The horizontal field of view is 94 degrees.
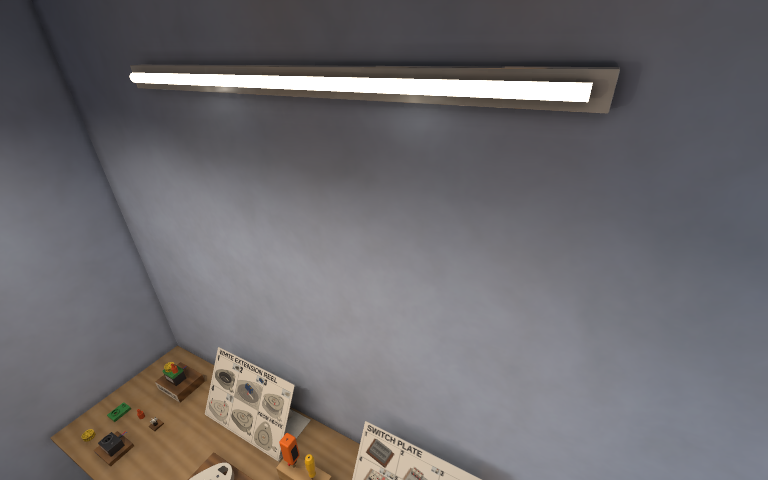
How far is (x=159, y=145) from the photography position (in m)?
1.187

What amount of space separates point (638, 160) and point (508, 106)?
22.0 cm

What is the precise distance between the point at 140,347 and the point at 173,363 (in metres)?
0.266

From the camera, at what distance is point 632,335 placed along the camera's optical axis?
0.700 m

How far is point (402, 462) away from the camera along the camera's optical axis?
1.148m

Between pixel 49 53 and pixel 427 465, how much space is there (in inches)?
73.15

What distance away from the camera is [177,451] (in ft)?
4.626

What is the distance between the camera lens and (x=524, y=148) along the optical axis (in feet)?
2.113

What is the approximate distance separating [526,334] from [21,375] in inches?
70.99

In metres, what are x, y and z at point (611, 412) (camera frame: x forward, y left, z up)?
(0.801, -0.506, -0.384)

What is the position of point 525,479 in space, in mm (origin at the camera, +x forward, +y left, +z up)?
(1043, -410, -694)

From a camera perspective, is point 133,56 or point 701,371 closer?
point 701,371

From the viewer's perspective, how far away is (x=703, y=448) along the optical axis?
0.733 m

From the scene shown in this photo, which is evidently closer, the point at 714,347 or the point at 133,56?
the point at 714,347

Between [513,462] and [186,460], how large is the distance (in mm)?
1196

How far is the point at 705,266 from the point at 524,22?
1.612ft

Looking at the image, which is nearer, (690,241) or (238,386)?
(690,241)

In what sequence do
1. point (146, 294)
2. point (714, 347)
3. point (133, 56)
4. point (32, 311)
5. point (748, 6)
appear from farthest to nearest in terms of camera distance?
point (146, 294) → point (32, 311) → point (133, 56) → point (714, 347) → point (748, 6)

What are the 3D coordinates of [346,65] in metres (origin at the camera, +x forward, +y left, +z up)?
(0.739, 0.077, 0.358)

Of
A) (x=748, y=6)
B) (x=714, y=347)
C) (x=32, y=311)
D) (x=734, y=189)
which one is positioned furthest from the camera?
(x=32, y=311)

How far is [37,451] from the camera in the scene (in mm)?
1461

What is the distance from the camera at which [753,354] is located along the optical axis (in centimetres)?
61.3

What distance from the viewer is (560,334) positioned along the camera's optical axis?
0.776 meters
